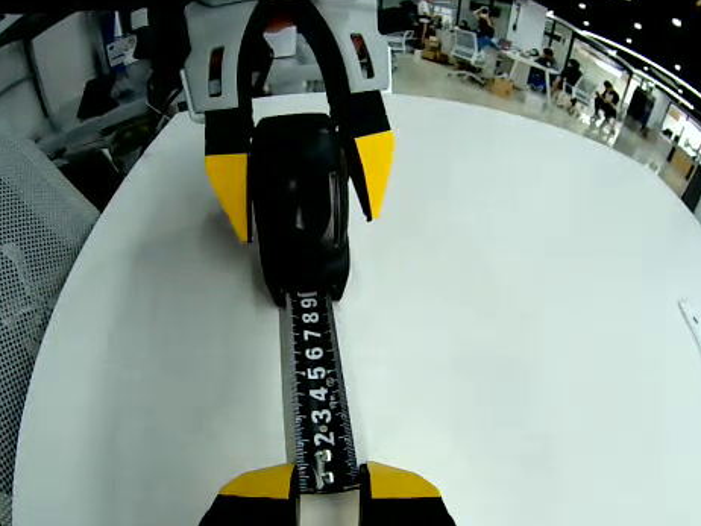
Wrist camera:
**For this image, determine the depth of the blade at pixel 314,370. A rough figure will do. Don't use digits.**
one hundred thirty-seven millimetres

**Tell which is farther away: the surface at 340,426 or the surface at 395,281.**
the surface at 395,281

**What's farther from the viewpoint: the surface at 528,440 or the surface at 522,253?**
the surface at 522,253

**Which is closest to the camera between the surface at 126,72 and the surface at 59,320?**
the surface at 59,320

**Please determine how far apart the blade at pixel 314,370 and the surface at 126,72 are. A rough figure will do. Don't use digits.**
one thousand two hundred twenty-nine millimetres

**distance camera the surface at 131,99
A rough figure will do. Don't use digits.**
eight hundred sixteen millimetres

